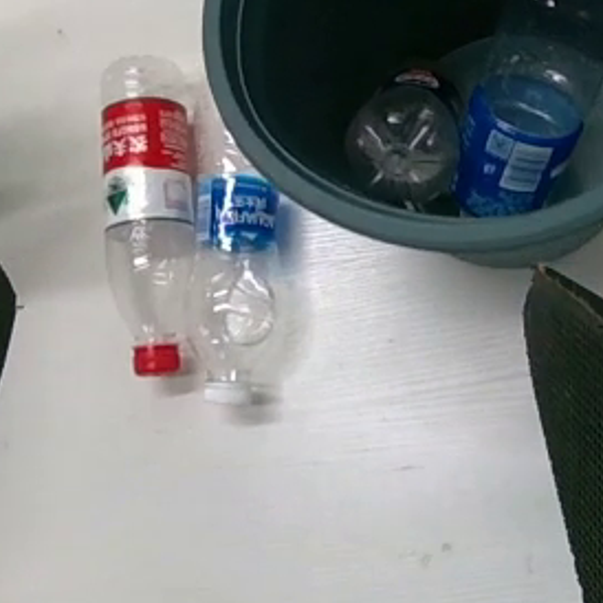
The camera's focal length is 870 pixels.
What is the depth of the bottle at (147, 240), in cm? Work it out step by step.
True size ≈ 22.6 cm
Opposite edges: (147, 58), (147, 375)
Apparent size = 375 − 58 = 317 px
Depth = focal length × true size / apparent size = 870 × 22.6 / 317 = 62.0 cm
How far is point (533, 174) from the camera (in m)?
0.47
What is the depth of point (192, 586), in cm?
57.4
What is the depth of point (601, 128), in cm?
55.6
